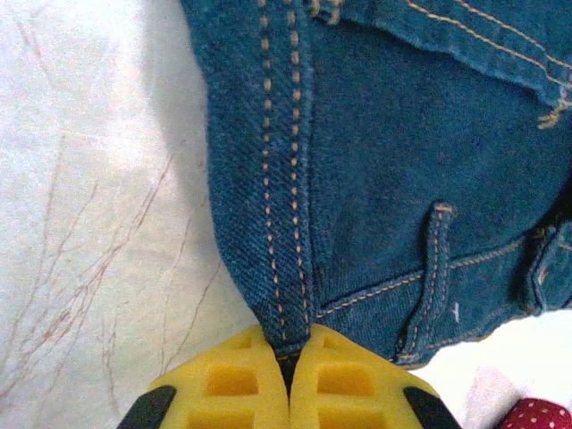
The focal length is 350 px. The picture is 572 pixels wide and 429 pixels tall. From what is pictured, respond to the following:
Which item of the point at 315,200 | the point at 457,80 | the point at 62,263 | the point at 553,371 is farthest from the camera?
the point at 553,371

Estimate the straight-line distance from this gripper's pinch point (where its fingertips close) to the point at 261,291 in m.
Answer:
0.02

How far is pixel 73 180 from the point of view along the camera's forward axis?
0.07m

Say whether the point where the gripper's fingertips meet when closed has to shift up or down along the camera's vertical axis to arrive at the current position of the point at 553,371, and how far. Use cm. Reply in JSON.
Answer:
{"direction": "down", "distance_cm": 12.0}

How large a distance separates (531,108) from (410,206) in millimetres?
73

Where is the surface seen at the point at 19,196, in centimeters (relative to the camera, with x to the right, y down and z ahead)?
(-4.6, -0.3, 6.1)

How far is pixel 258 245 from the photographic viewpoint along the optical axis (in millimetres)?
80

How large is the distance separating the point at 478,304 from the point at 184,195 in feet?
0.44

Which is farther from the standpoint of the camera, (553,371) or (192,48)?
(553,371)

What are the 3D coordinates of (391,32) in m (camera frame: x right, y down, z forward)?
(0.030, -0.050, 0.095)

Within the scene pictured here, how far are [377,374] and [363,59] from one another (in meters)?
0.08

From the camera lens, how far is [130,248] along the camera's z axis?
0.07 m

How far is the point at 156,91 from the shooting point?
2.69 inches

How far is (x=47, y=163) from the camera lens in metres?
0.06

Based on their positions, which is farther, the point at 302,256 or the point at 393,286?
the point at 393,286

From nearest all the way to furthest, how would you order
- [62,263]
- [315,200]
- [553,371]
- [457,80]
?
[62,263], [315,200], [457,80], [553,371]

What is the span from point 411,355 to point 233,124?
10.8 centimetres

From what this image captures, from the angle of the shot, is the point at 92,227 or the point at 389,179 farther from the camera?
the point at 389,179

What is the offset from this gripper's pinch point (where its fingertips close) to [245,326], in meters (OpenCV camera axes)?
(-0.012, -0.003, 0.007)

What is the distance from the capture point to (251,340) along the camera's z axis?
0.08 metres

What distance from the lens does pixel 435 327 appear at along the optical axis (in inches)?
5.28

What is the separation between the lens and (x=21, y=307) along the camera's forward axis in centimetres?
6.6

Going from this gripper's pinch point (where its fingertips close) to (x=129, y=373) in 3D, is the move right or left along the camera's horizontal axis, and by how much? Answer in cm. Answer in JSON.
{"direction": "left", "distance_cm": 3.8}

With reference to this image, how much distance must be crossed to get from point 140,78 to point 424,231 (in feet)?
0.33

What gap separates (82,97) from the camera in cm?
6.2

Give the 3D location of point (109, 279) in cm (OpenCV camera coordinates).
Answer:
(-3.7, 1.3, 7.4)

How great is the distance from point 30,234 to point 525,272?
19.4 cm
